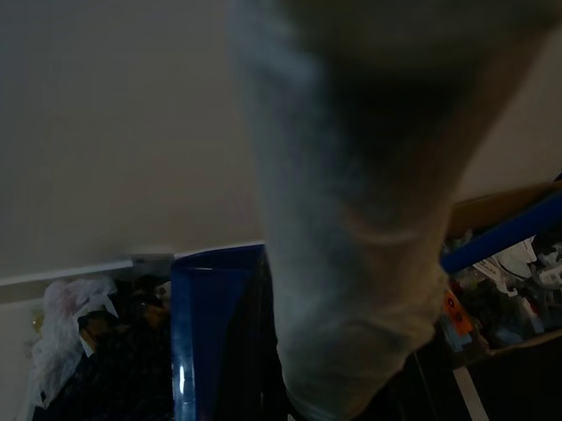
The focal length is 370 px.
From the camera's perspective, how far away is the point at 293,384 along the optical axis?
6.1 cm

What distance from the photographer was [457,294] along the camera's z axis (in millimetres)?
655

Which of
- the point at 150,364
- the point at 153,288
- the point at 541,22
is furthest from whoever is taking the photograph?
the point at 153,288

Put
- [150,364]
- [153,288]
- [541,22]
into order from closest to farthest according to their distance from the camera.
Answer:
[541,22], [150,364], [153,288]

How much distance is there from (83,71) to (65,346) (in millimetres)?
518

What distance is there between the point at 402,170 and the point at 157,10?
0.363 m

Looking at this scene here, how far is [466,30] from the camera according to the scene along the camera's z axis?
4.9 centimetres

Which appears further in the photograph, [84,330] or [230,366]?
[84,330]

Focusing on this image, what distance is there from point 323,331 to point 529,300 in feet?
2.535

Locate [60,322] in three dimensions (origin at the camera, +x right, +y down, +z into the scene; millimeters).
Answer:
(-407, 208, 678)

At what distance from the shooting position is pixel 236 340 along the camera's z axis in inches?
2.67

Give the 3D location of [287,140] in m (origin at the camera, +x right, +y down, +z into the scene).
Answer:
(0.001, -0.011, 0.056)

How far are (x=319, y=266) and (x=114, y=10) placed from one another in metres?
0.371

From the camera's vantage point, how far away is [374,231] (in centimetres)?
5.2

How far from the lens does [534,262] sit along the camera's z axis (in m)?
0.684

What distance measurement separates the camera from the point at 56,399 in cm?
62.3

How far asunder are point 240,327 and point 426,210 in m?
0.040

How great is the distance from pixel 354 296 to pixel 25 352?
2.794 ft

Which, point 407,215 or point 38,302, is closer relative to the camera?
point 407,215

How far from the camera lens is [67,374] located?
2.115 ft

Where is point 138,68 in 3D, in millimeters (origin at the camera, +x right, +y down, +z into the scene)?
(-149, -149, 383)

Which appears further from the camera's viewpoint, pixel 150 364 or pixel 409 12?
pixel 150 364

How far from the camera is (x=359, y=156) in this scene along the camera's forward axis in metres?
0.052
